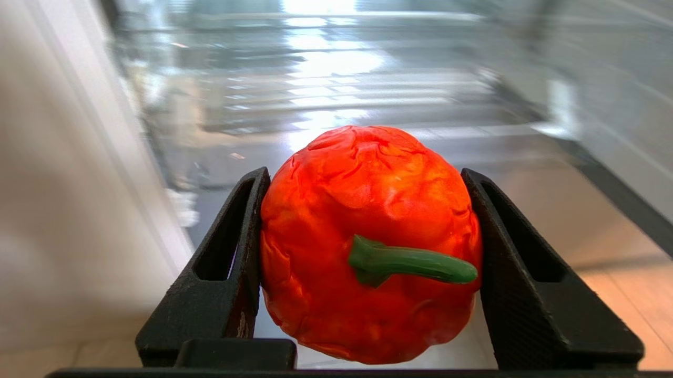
the surface at (573,119) depth estimate = 39cm
d(the surface at (654,208), the surface at (573,119)) = 12cm
camera depth of the surface at (568,96) = 38cm
measured depth of the surface at (654,208) = 34cm
measured depth of the surface at (568,104) = 38cm
the surface at (571,97) depth estimate = 37cm
